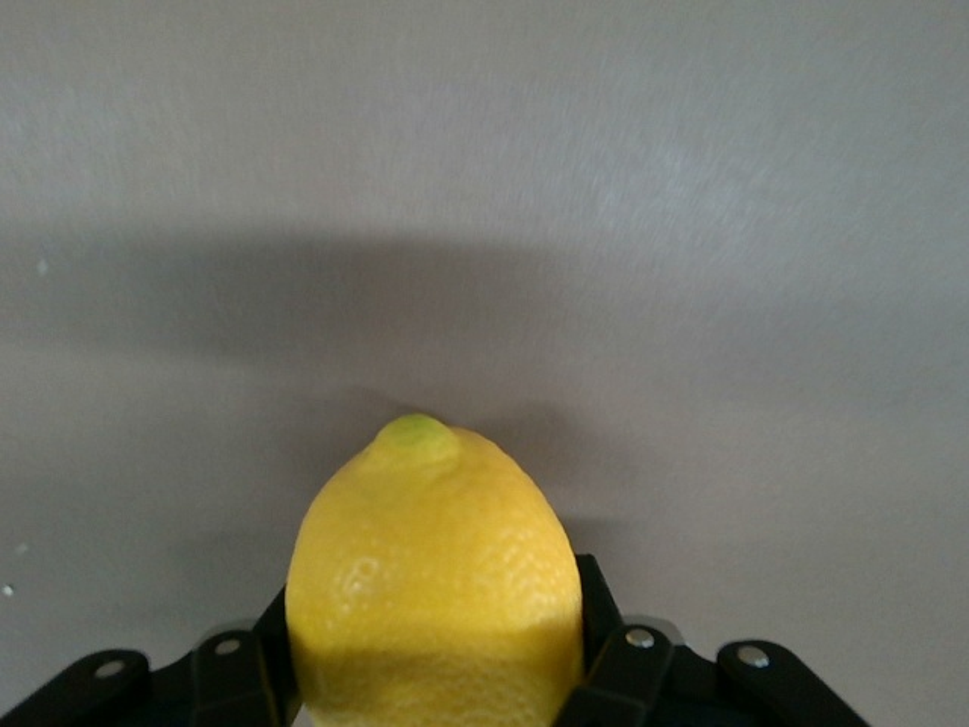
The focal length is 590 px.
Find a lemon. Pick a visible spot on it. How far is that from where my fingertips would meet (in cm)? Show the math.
Where the fingertips would meet: pixel (449, 579), depth ≈ 16.4 cm
Lemon: pixel (435, 591), depth ≈ 11.2 cm
Forward = object depth - fingertip depth = 11.2 - 16.4 = -5.2 cm
Right of the fingertips ≈ 0.1 cm
Down from the fingertips ≈ -1.7 cm
Straight-line distance = √(forward² + right² + down²) = √((-5.2)² + 0.1² + (-1.7)²) = 5.5 cm
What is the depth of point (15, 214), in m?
0.149
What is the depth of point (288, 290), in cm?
15.3
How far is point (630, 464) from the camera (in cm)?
16.3
